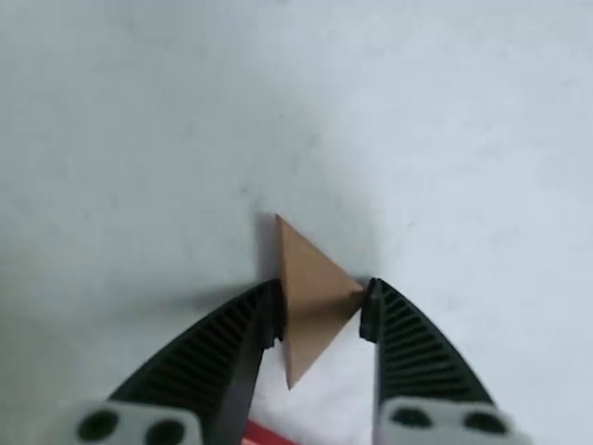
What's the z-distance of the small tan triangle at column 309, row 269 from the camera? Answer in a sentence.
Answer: The distance between the camera and the small tan triangle at column 309, row 269 comes out to 4.8 inches.
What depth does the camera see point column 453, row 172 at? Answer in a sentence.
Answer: The photo places point column 453, row 172 at a depth of 5.2 inches.
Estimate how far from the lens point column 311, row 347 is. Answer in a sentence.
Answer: The depth of point column 311, row 347 is 5.0 inches.
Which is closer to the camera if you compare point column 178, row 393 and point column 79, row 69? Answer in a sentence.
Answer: Between point column 79, row 69 and point column 178, row 393, the nearer to the camera turns out to be point column 178, row 393.
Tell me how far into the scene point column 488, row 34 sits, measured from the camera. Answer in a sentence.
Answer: From the look of it, point column 488, row 34 is 5.0 inches from the camera.
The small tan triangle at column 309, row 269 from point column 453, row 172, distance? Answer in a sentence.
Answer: The distance of the small tan triangle at column 309, row 269 from point column 453, row 172 is about 2.2 inches.
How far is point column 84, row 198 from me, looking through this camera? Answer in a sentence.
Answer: Point column 84, row 198 has a depth from the camera of 4.7 inches.
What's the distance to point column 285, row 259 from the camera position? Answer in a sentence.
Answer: The camera depth at point column 285, row 259 is 4.8 inches.
